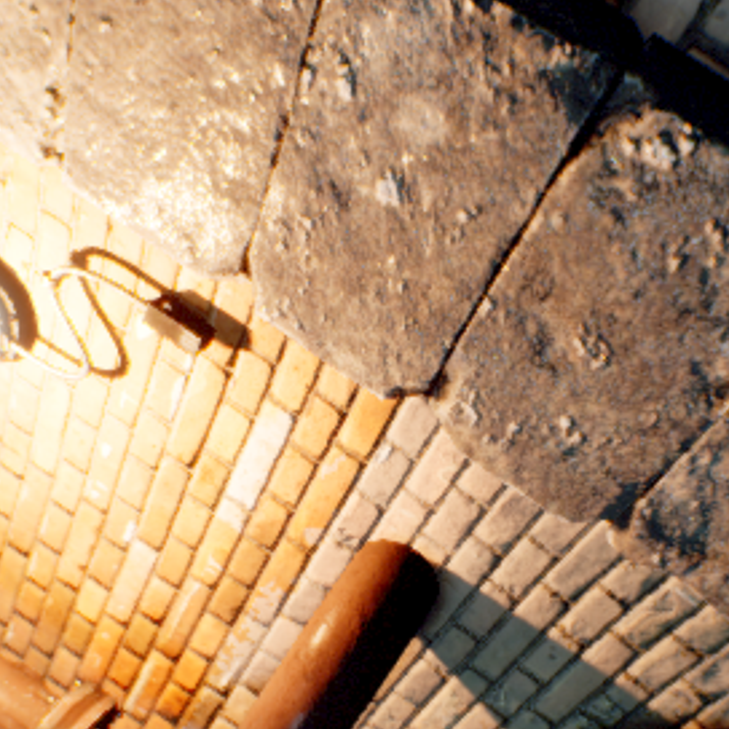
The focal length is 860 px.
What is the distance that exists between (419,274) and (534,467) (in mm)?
384

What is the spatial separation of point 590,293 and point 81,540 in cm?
178

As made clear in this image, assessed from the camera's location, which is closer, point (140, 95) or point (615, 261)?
point (615, 261)

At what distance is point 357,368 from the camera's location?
5.00 ft

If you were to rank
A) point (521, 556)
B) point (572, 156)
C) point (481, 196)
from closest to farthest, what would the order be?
point (572, 156) < point (481, 196) < point (521, 556)

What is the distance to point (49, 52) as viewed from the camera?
1.49 meters

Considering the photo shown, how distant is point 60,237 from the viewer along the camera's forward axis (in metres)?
2.00

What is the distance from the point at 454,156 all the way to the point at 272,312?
0.48 meters

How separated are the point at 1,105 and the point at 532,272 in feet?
3.29

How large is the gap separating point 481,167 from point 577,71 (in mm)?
176

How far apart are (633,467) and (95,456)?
1484 millimetres

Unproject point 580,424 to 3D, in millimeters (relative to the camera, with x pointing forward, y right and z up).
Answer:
(1354, 344, -102)

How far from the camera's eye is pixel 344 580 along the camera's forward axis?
75.2 inches

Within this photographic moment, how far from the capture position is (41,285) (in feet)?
6.87

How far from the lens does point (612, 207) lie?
1.15m

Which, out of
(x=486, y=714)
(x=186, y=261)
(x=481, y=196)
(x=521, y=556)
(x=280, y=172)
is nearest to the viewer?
(x=481, y=196)

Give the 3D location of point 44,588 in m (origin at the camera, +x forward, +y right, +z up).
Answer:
(2.60, -0.99, -0.70)

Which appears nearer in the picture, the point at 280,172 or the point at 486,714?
the point at 280,172

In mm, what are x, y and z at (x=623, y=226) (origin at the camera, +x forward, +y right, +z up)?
(1160, 343, 174)

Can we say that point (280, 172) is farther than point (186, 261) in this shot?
No

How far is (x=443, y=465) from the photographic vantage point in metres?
1.80

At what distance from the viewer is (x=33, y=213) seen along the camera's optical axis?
2.00 m

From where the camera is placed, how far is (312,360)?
183cm
